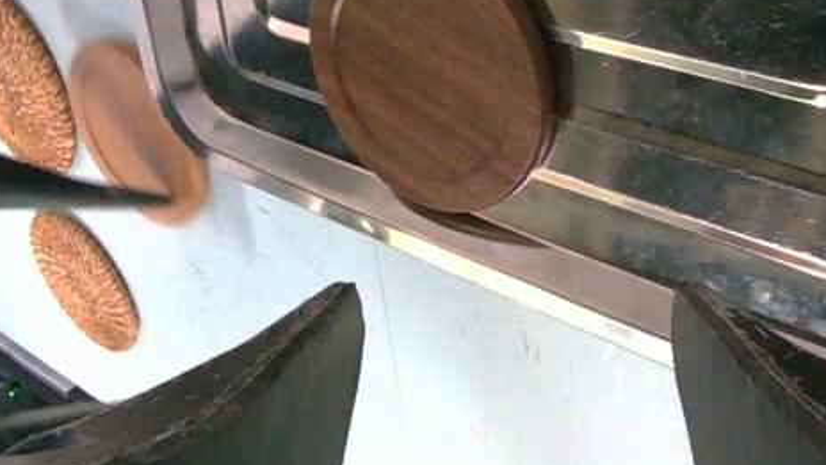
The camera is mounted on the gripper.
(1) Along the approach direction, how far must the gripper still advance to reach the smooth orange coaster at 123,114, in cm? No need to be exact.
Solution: 17 centimeters.
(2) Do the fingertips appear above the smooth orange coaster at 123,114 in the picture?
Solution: No.
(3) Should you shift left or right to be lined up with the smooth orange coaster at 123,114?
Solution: Left.
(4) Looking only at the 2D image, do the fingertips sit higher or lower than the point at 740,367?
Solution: Higher.
